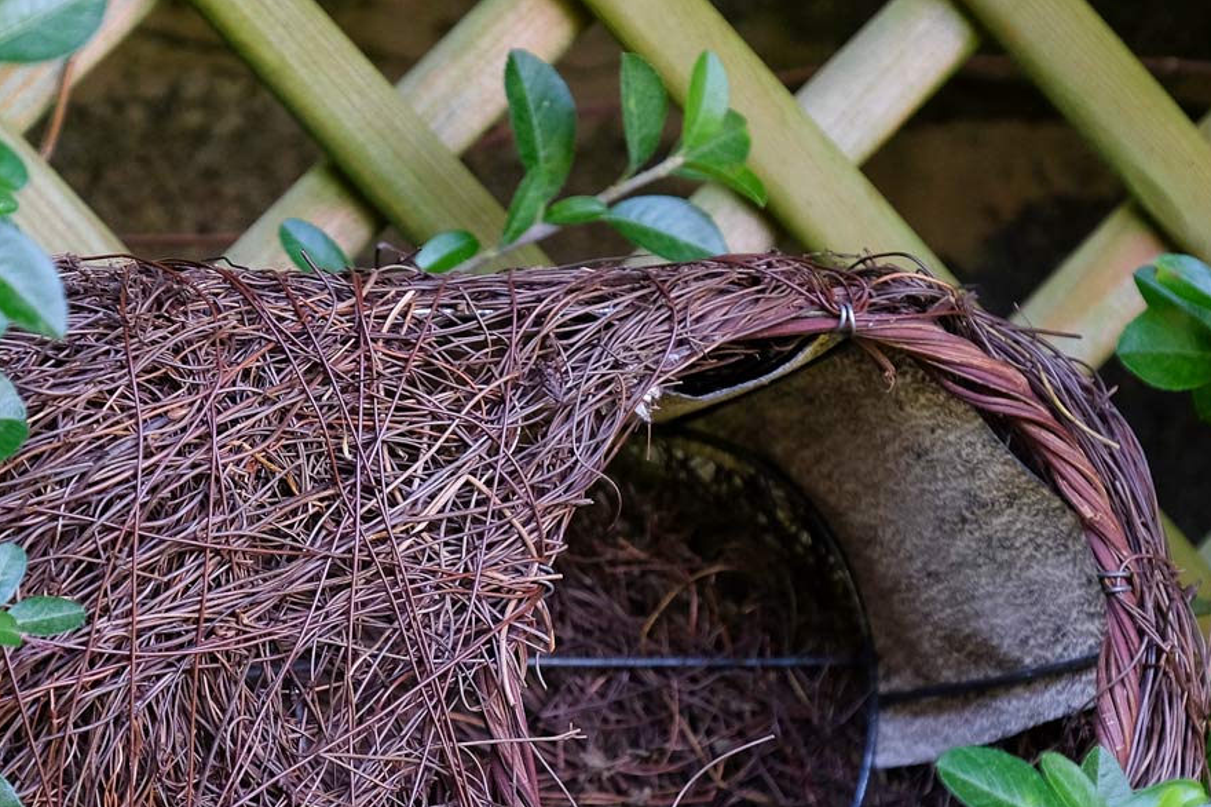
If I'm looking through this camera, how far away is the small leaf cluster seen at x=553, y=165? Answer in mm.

That's 556mm.

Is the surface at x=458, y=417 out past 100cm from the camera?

no

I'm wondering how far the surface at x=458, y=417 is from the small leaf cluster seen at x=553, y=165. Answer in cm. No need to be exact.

It's about 10cm.

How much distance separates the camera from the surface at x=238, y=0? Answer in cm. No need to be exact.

Maybe 56cm.

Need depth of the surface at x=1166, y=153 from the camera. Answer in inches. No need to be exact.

The camera is 25in from the surface at x=1166, y=153.

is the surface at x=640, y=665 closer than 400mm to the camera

no

